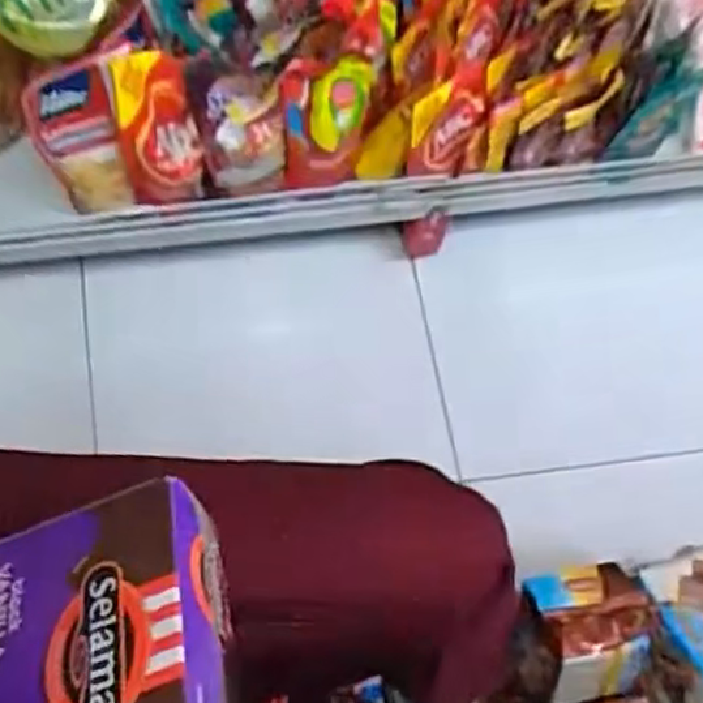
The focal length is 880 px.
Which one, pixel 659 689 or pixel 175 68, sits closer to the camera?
pixel 659 689

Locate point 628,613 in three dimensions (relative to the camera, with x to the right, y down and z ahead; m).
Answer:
(0.204, 0.196, 0.666)

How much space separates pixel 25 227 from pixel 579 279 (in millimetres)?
641

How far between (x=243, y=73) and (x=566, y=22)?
0.381 m

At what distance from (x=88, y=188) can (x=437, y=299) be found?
0.484 metres

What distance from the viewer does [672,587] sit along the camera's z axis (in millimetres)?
685

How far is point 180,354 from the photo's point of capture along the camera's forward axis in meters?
1.057

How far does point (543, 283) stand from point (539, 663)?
548 millimetres

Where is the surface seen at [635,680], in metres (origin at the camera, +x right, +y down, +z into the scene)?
(0.216, 0.252, 0.681)

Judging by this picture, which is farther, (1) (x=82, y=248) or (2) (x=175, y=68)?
(1) (x=82, y=248)

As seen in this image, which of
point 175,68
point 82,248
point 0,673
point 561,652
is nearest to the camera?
point 0,673

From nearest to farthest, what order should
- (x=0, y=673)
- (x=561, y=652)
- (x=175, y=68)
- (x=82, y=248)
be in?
1. (x=0, y=673)
2. (x=561, y=652)
3. (x=175, y=68)
4. (x=82, y=248)

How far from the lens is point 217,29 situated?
88.7 cm

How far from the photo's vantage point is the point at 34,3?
0.803 m

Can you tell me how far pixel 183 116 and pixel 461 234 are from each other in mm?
397

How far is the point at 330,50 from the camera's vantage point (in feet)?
2.720

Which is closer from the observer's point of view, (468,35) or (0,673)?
(0,673)

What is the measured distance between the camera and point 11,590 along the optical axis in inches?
9.93

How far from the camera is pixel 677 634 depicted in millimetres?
656

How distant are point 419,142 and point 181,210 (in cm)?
24.8

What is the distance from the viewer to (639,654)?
0.663m

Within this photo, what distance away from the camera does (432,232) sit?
1034mm

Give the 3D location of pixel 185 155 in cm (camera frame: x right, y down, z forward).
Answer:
(-16.3, -19.0, 86.9)
